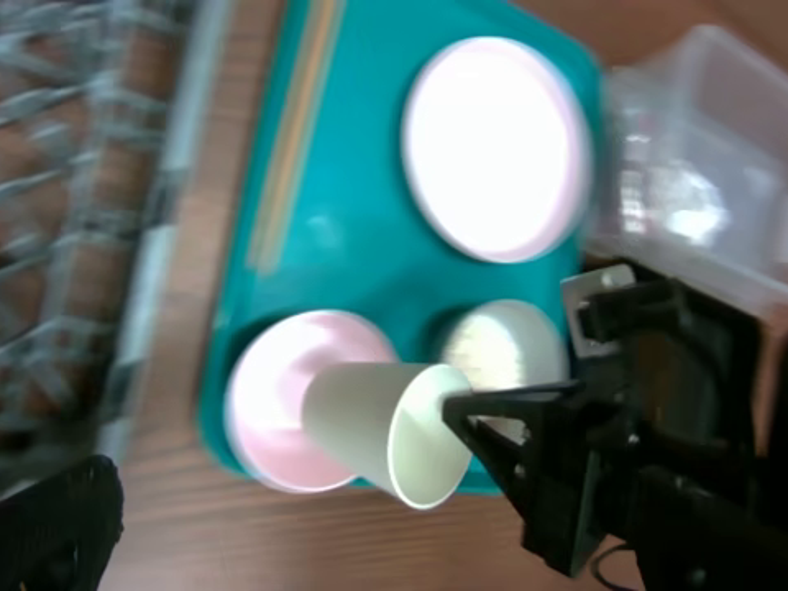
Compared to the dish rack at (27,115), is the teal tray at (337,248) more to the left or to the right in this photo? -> right
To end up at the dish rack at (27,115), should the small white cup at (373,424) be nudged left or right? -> left
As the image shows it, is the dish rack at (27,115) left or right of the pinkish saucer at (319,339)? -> left
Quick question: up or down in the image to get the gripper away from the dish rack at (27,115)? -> down
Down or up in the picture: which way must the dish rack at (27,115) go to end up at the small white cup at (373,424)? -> down
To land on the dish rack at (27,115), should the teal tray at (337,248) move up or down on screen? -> up
